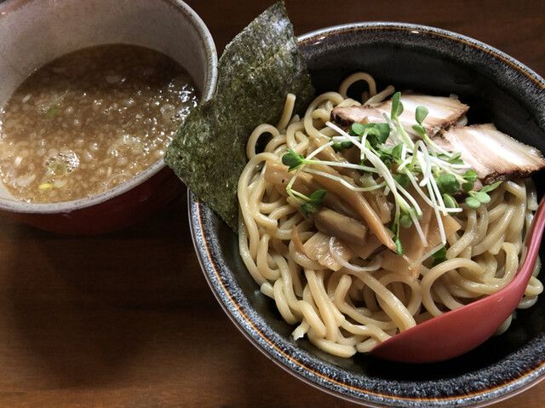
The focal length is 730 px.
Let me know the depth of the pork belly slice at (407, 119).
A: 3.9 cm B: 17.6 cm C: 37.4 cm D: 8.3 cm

C

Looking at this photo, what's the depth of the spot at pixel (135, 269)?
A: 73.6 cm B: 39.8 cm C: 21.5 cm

B

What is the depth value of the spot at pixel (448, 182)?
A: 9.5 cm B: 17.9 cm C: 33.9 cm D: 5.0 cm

C

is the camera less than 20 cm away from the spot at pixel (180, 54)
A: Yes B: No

B

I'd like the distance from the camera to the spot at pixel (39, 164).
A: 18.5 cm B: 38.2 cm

B

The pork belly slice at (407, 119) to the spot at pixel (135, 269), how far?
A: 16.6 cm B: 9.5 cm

A

